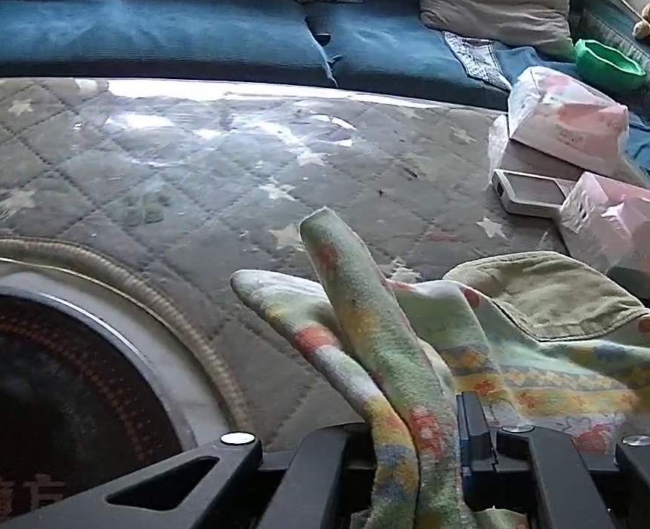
Tell me the distance between the camera and point (612, 72).
about 1.560 m
Order point (122, 218) and point (22, 19) by distance to the camera: which is closest?
point (122, 218)
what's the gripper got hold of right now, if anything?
It's holding a patterned fabric item by a bunched-up fold.
depth from camera for the quilted grey table cover @ (82, 169)
about 0.348 m
how far between the quilted grey table cover @ (82, 169) and point (477, 1)
about 1.742 m
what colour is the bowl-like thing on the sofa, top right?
Bright green
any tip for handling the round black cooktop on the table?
Treat it as hot, keep cloth off it.
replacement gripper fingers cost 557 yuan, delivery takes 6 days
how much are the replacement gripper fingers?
The replacement gripper fingers cost 557 yuan.
